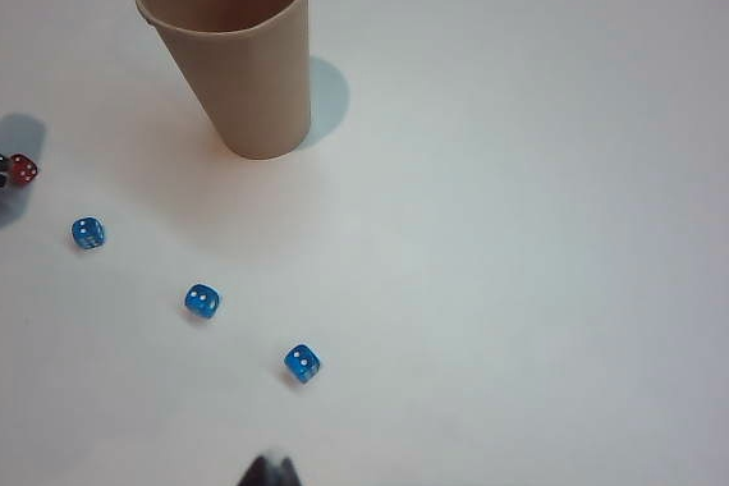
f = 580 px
finger alignment to the paper cup (cm; count right and down as positive): (-3.3, -1.8)
the red die L-R distance from jaws (cm; use signs: + is right): -15.8
the red die depth along approach from the jaw tips (cm): 22.2
